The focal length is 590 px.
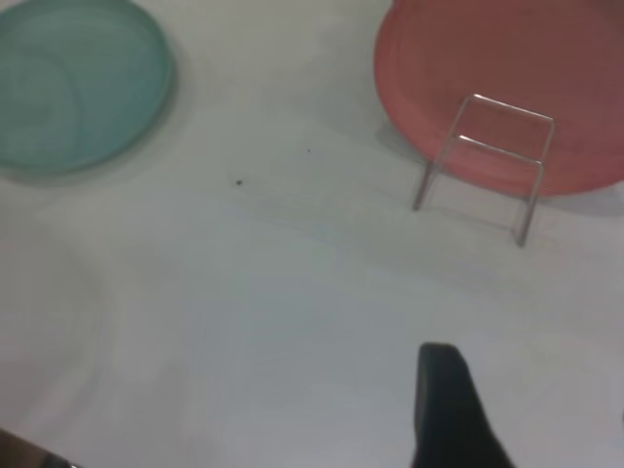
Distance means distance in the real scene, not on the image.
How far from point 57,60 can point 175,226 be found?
20.9cm

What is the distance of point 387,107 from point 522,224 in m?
0.139

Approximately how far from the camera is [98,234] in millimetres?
486

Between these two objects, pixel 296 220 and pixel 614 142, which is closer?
pixel 614 142

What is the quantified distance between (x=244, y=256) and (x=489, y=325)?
0.192 m

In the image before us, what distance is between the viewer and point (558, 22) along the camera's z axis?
42.1 centimetres

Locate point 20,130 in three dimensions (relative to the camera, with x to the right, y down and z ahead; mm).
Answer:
(-249, -95, 522)

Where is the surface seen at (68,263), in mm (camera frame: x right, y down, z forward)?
(-190, 20, 476)

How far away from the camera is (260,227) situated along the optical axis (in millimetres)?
480

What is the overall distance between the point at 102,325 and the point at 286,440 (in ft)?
0.538

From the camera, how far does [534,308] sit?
43.7cm

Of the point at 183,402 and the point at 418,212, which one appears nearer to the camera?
the point at 183,402

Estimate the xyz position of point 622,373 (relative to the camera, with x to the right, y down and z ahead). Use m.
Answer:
(0.218, 0.093, 0.414)

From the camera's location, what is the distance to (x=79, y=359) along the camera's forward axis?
44.3 centimetres

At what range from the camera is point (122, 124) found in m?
0.522

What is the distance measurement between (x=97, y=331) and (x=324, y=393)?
0.177 m

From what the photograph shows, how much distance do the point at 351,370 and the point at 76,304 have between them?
21.7cm

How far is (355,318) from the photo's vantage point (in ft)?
1.452

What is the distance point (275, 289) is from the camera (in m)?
0.456

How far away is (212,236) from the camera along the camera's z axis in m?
0.479
